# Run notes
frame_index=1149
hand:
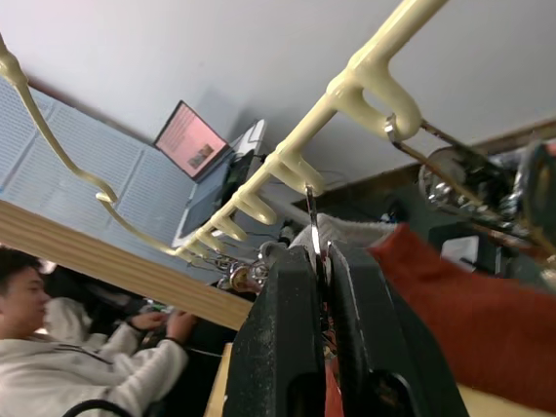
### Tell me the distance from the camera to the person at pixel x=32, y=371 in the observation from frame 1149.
83 cm

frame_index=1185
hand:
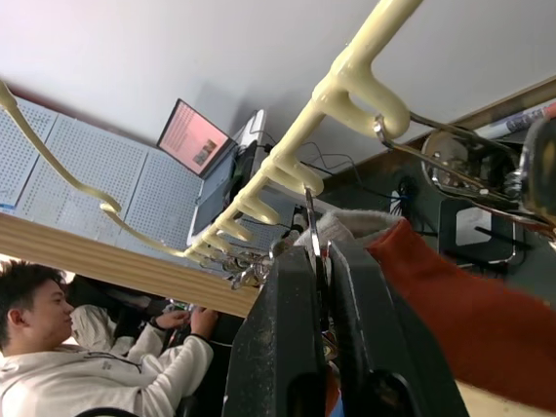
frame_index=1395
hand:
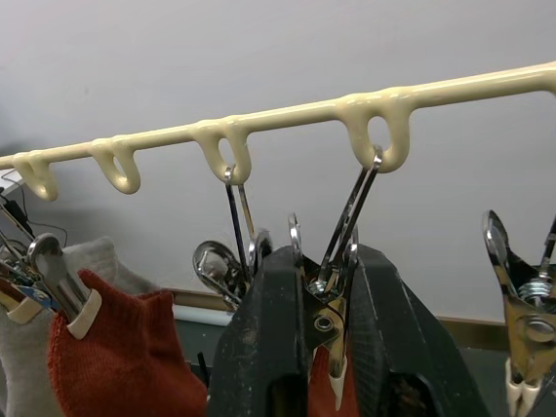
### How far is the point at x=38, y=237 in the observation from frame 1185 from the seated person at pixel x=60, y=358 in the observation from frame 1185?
58 cm

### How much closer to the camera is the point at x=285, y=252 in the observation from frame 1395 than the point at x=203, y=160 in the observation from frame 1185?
150 cm

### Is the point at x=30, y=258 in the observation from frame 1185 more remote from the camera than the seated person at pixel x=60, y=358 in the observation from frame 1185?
No

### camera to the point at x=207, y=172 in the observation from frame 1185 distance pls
165 cm

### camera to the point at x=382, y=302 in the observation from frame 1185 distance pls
7 cm

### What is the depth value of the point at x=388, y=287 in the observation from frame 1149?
7 cm

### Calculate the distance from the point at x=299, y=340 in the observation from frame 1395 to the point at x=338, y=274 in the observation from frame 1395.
4 cm

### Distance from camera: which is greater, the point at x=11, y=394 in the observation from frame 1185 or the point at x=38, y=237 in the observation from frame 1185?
The point at x=11, y=394 in the observation from frame 1185

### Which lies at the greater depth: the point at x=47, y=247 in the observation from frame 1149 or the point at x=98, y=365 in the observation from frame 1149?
The point at x=98, y=365 in the observation from frame 1149

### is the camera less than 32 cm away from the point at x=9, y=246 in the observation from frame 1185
No

